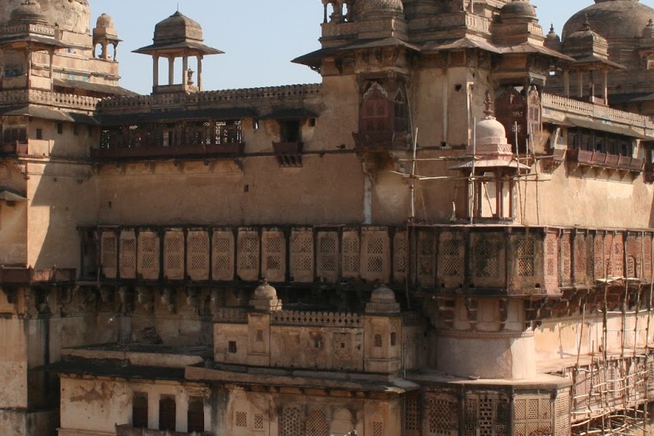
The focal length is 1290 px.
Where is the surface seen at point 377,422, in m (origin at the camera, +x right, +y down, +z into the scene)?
(1.14, 4.64, 29.47)

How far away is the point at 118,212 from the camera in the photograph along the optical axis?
3731 cm

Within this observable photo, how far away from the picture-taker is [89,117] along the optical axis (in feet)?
121

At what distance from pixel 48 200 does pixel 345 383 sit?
1122cm

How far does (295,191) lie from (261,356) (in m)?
5.49

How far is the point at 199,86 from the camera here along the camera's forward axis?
128 feet

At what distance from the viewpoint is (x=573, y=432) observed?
31.8 meters

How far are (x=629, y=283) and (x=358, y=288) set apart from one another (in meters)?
8.16

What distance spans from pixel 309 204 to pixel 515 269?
22.3 ft

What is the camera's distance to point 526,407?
95.9 ft

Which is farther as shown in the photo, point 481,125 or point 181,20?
point 181,20

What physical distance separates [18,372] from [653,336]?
18.6 m

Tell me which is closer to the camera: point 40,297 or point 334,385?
point 334,385

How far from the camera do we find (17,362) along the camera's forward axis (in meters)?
35.2

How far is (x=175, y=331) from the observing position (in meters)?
36.7

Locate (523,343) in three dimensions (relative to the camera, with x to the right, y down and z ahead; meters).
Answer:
(4.55, 2.91, 30.37)

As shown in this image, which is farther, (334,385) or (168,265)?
(168,265)

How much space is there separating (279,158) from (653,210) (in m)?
13.2

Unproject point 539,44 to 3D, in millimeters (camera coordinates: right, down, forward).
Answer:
(5416, -4444, 33308)

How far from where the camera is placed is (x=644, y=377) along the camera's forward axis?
35.6m

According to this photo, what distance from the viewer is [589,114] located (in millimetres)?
37027
